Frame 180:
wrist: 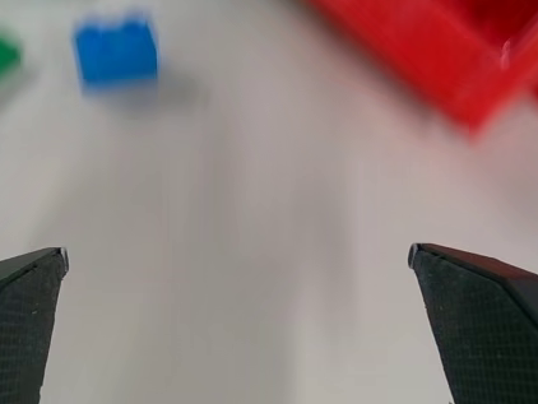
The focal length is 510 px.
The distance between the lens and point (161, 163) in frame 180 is 200 millimetres.
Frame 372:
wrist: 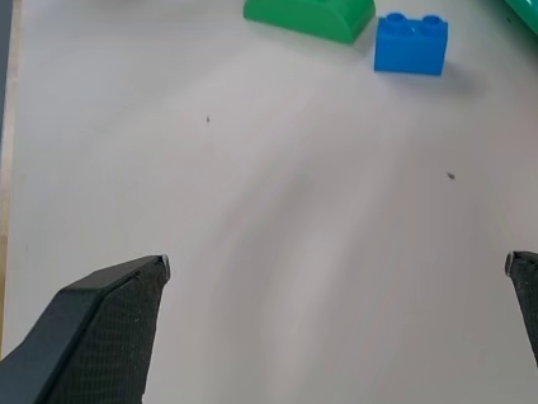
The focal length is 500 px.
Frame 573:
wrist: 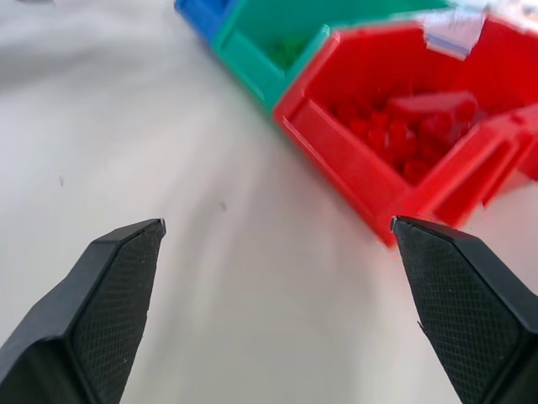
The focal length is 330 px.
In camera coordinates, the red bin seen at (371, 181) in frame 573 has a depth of 187 millimetres.
